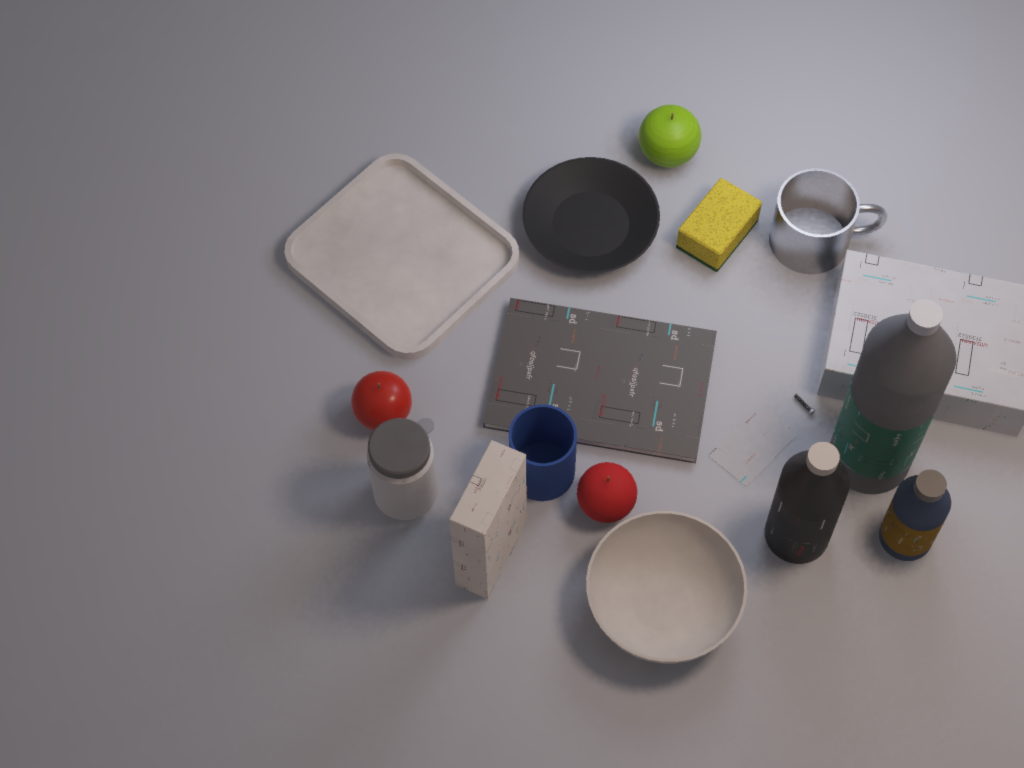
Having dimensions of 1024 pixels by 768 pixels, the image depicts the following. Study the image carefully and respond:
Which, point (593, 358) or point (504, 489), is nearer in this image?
point (504, 489)

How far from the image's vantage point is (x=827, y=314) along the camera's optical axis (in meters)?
1.99

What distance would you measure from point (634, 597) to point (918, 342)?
1.327ft

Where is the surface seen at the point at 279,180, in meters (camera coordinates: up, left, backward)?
(0.238, 0.272, -2.081)

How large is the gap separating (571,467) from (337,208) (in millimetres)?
442

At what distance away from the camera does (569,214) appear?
80.77 inches

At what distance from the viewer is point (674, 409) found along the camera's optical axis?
6.317ft

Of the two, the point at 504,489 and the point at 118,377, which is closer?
the point at 504,489

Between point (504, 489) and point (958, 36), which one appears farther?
point (958, 36)

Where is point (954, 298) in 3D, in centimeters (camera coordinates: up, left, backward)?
(9.3, -48.0, -193.0)

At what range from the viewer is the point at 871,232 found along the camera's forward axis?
2016 millimetres

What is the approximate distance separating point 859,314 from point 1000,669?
1.317ft

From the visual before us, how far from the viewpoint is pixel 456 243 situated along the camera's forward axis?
203.6cm

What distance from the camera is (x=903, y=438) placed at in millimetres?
1770

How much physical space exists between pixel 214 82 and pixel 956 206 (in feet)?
2.92

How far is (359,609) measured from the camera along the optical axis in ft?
6.02

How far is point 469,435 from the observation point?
6.322 feet
